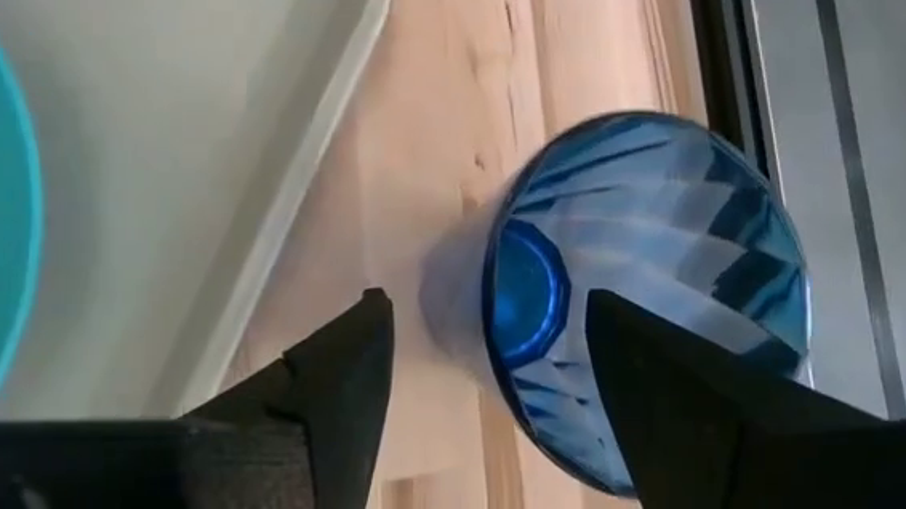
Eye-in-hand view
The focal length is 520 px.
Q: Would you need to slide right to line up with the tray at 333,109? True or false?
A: False.
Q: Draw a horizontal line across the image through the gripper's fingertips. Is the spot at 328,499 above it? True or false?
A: False.
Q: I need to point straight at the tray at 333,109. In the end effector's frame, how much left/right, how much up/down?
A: Go 5.3 cm left and 2.8 cm up.
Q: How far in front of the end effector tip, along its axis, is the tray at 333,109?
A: 9.7 cm more.
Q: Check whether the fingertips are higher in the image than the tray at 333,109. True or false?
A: False.
